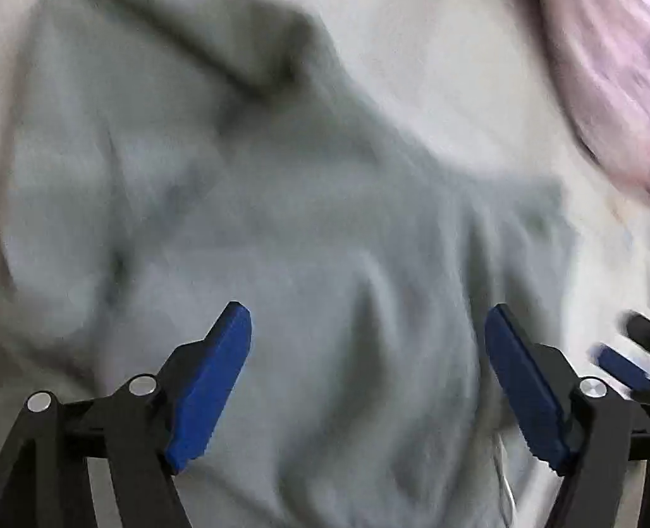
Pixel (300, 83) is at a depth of 8 inches.
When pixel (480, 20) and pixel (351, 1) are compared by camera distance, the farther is pixel (480, 20).
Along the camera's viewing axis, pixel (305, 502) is 8 inches out.
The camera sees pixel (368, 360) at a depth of 9 inches.
